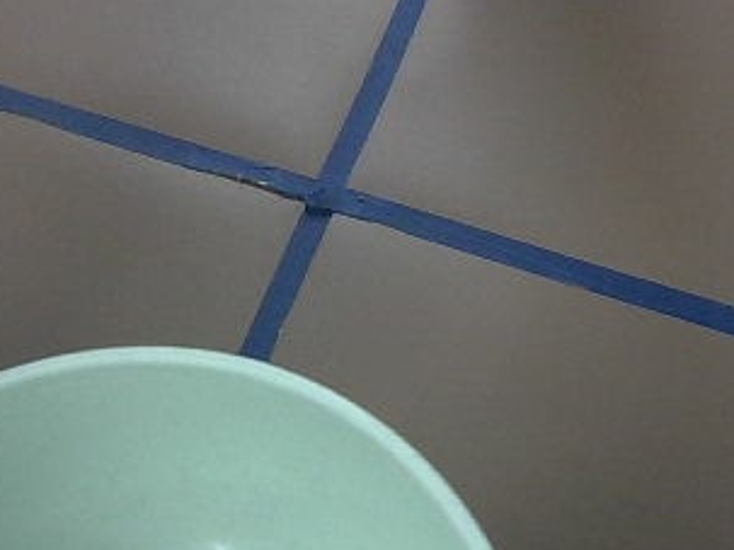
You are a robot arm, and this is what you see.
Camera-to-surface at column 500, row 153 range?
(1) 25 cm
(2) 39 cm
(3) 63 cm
2
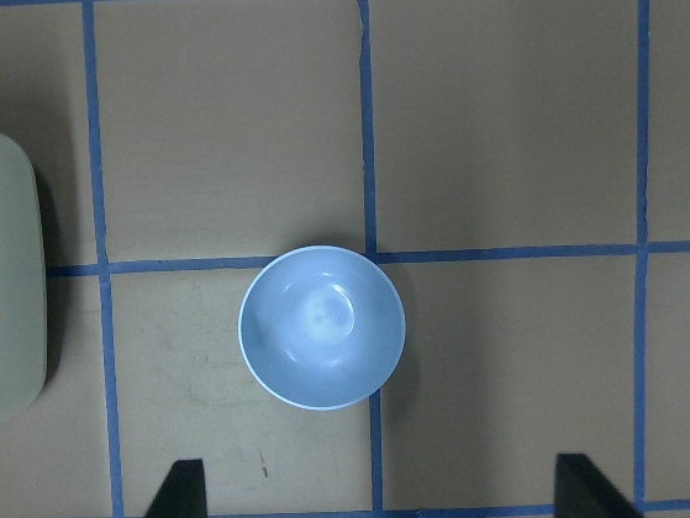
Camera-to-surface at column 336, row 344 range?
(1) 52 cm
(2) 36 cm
1
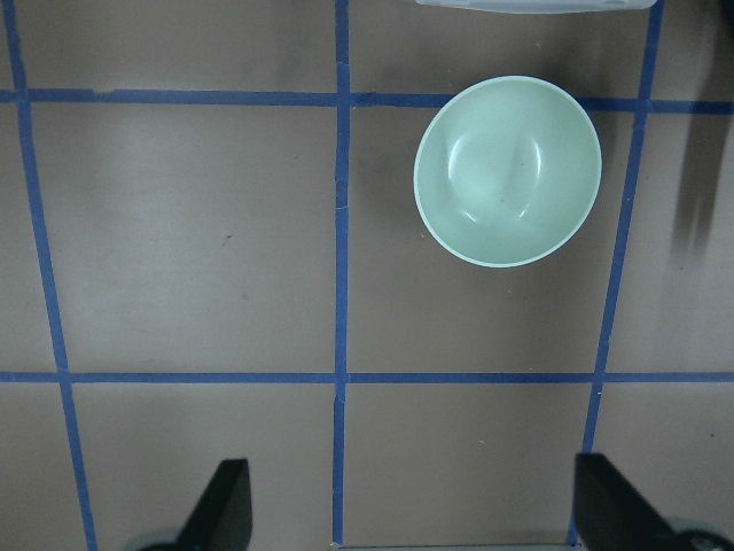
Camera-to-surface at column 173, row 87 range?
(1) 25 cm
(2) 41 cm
2
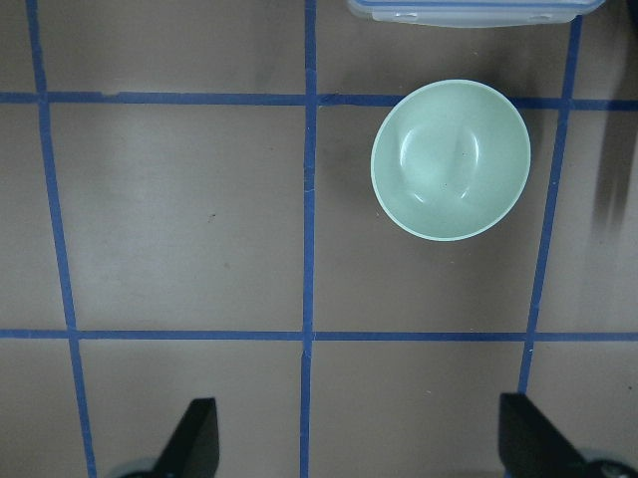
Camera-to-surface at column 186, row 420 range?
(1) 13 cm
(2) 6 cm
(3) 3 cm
1
